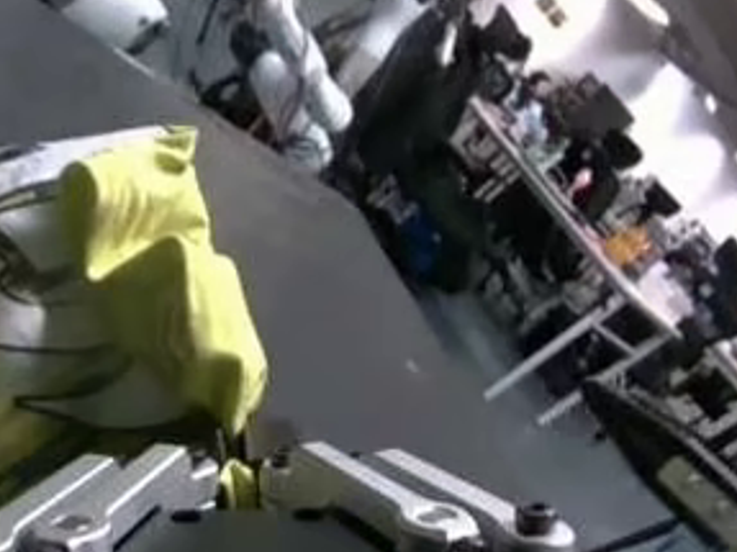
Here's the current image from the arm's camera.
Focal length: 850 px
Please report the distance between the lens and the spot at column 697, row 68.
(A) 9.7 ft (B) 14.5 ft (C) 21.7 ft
C
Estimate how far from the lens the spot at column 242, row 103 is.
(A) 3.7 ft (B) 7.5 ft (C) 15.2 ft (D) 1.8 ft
B
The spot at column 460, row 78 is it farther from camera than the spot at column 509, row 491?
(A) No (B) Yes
B
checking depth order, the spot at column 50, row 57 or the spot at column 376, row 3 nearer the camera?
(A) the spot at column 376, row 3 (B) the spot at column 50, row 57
B
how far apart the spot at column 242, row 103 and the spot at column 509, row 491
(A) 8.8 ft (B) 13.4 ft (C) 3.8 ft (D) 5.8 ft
D
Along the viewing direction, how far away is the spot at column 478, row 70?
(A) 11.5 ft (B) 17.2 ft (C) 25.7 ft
A
